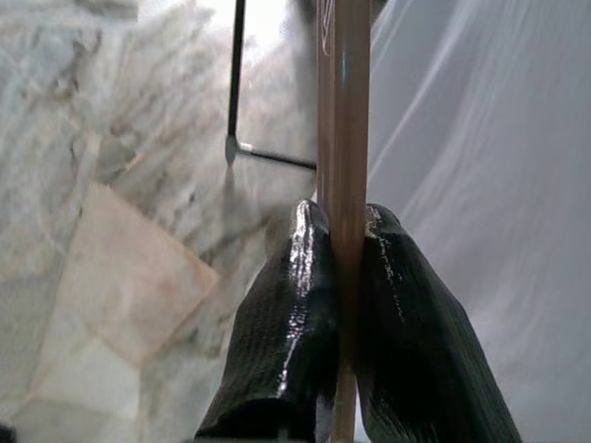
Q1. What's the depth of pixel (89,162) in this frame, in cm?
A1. Roughly 90.6 cm.

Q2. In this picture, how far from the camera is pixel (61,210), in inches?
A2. Roughly 33.5 in.

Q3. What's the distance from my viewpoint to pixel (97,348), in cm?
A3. Roughly 74.3 cm.

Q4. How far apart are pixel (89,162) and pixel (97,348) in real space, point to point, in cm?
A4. Roughly 40.6 cm.

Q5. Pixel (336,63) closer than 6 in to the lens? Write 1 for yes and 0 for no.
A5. 1

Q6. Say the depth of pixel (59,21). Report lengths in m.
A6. Roughly 1.083 m.

